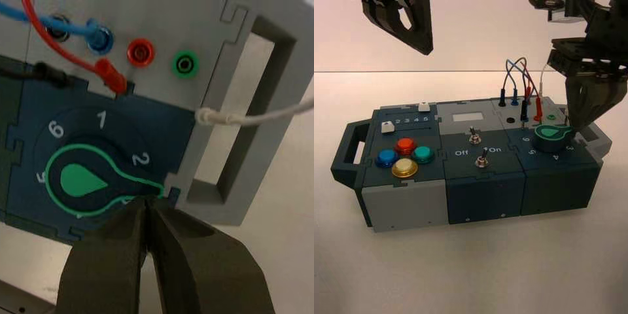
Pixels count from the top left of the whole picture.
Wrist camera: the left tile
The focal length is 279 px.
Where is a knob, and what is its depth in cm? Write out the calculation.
Pixel: (83, 181)
Opposite edges: (84, 216), (116, 158)
Apparent span = sqrt((116 - 84)**2 + (216 - 158)**2) = 66 px
Physical span ~ 3.7 cm
Depth = focal length * physical span / apparent span = 279 * 3.7 / 66 = 15.6 cm
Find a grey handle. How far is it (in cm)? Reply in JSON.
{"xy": [242, 133], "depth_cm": 16.4}
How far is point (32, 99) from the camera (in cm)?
15.9
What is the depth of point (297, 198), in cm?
24.7
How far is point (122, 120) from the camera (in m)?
0.156
